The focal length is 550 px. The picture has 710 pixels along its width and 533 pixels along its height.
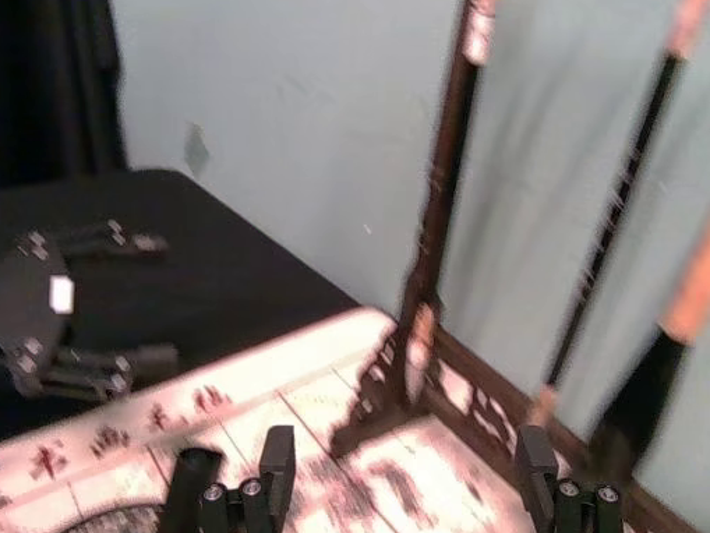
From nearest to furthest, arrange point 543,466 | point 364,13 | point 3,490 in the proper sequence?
point 543,466 → point 3,490 → point 364,13

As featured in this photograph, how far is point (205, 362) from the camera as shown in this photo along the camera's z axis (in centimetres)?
46.7

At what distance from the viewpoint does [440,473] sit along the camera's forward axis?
0.384 meters

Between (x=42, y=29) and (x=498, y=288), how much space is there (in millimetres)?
754

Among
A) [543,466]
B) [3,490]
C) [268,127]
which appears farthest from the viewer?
[268,127]

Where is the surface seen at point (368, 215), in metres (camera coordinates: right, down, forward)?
(0.014, -0.049, 0.530)

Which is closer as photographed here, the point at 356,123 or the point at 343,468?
the point at 343,468

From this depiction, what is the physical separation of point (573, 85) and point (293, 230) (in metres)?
0.377

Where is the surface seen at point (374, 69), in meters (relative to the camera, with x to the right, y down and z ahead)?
(0.017, -0.172, 0.479)

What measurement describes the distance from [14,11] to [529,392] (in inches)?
33.65

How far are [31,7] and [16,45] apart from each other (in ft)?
0.204

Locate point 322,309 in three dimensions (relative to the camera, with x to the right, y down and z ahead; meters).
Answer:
(-0.032, 0.043, 0.552)

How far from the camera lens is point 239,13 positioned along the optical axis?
0.625 m

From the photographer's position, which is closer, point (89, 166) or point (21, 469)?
point (21, 469)

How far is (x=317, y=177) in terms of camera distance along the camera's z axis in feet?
1.913

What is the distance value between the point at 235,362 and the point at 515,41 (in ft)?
1.084

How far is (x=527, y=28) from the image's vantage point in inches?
14.09

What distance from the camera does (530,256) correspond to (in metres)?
0.396

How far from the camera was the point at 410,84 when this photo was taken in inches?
17.71

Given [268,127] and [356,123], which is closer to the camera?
[356,123]

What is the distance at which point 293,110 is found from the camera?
0.589 meters

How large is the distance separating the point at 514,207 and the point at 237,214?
437 millimetres

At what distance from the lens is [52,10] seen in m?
0.782
